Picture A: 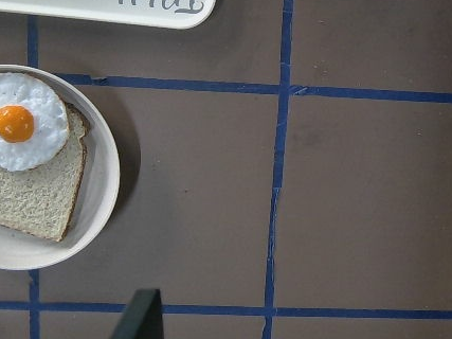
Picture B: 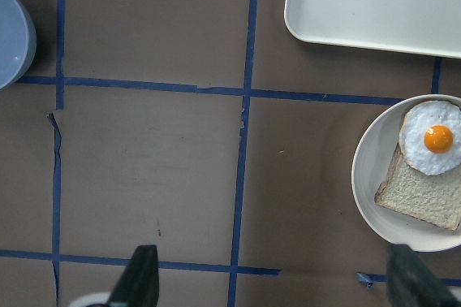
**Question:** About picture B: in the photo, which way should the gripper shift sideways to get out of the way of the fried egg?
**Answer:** left

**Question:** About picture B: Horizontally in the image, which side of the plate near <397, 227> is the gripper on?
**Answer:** left

